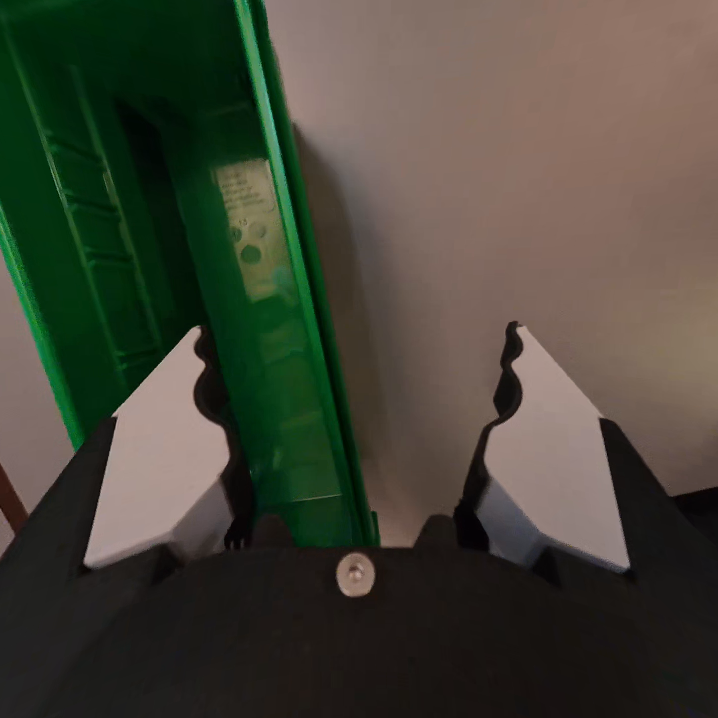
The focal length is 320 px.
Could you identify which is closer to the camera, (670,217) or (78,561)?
(78,561)

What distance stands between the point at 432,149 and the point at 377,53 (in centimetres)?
6.8

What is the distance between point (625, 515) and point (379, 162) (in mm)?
228

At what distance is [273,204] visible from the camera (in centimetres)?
20.9

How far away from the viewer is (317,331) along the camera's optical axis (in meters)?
0.120

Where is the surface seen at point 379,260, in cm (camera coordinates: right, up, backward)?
(1.4, 7.2, -23.0)

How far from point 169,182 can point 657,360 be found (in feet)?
1.176

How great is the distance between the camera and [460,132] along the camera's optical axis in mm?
209

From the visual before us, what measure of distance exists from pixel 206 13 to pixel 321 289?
12.9cm

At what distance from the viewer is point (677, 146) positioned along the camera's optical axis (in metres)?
0.204

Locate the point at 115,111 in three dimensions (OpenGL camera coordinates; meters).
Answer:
(-0.130, 0.132, -0.167)

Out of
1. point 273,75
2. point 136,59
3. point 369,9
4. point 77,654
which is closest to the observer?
point 77,654

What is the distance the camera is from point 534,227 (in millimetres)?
220

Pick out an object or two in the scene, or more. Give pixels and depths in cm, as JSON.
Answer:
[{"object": "pale sticker", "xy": [252, 228], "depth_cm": 21.3}, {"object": "green bin", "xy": [119, 174], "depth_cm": 16.6}]

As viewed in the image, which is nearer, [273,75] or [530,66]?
[273,75]

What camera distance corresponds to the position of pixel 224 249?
0.712 feet

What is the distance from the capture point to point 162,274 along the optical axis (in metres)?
0.190

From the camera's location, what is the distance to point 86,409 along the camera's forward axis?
13.9cm
